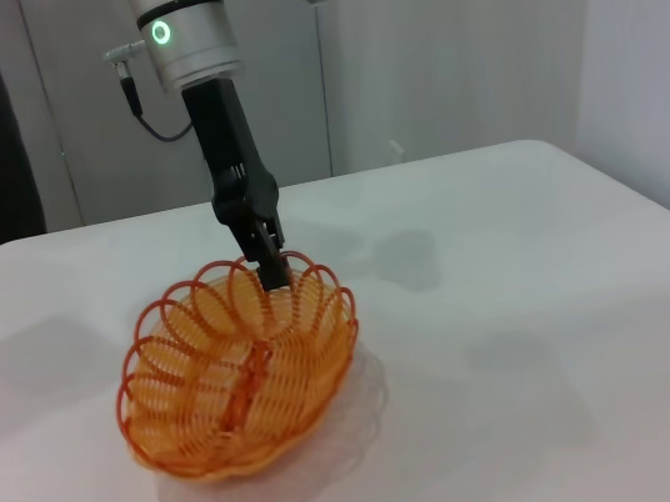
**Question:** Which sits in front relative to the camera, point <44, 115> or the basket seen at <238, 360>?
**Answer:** Looking at point <44, 115> and the basket seen at <238, 360>, the camera sits closer to the basket seen at <238, 360>.

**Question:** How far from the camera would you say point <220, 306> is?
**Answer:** The z-distance from the camera to point <220, 306> is 53.3 centimetres.

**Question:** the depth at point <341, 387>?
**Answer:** The z-distance from the camera to point <341, 387> is 51.0 centimetres.

